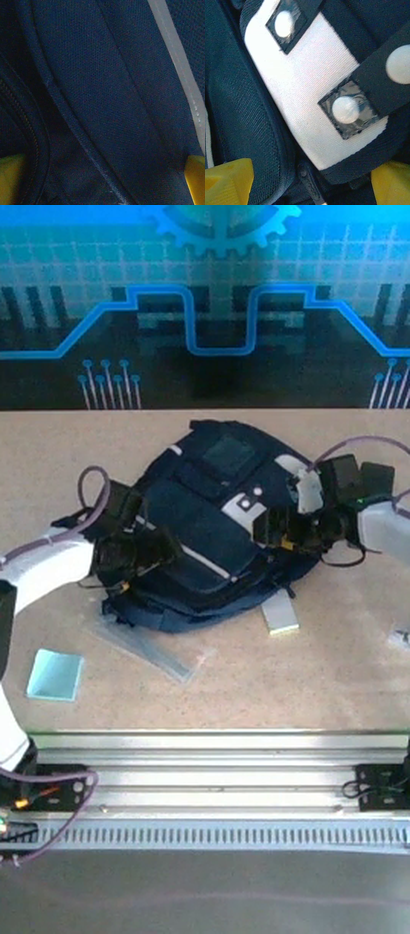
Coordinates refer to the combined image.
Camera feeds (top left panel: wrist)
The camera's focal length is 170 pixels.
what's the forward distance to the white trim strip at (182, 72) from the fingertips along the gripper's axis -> 0.9 inches.
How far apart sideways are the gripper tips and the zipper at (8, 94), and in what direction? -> 1.7 inches to the left.
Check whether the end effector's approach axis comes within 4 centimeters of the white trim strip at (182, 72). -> No.
